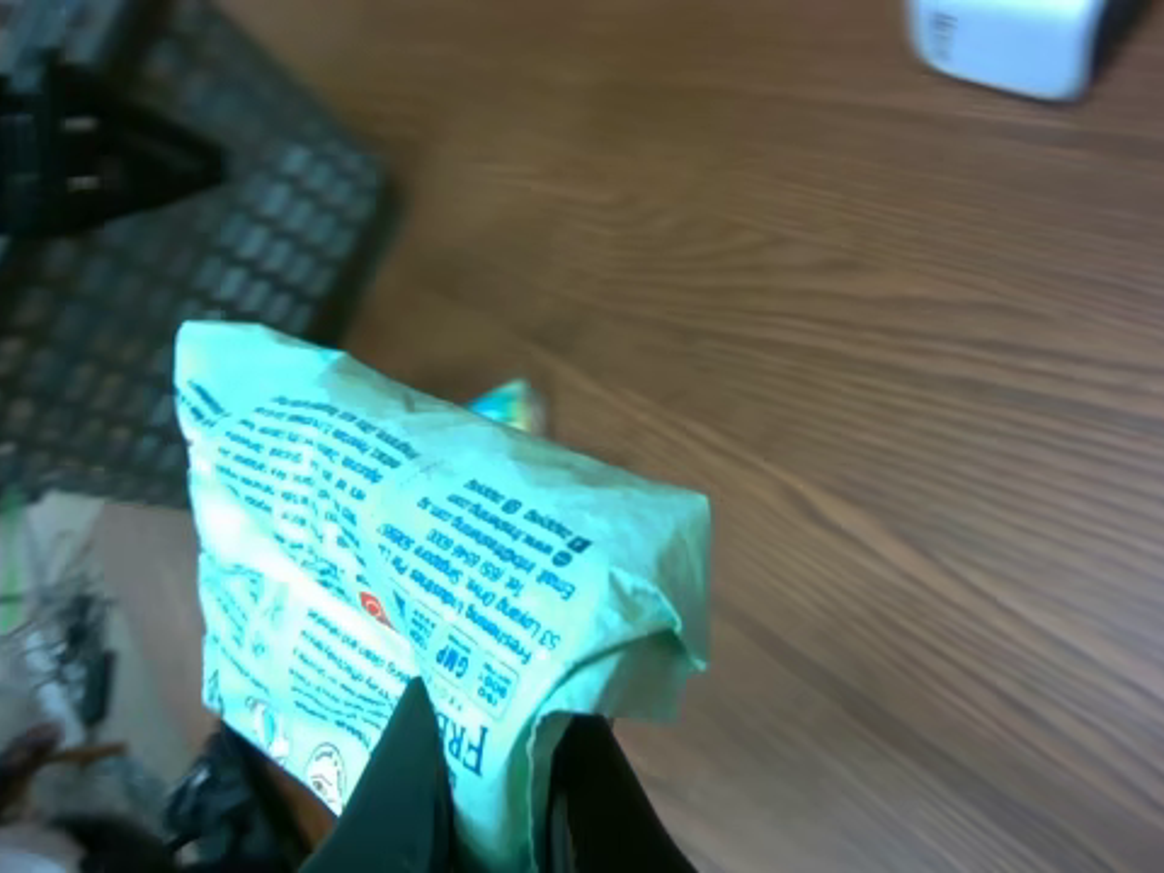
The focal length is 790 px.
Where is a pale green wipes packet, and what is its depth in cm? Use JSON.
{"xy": [430, 546], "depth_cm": 8.6}
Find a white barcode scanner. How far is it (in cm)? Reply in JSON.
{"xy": [1029, 47], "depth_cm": 36.3}
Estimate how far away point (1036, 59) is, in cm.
36.6
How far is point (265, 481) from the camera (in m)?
0.11
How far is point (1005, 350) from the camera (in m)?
0.36
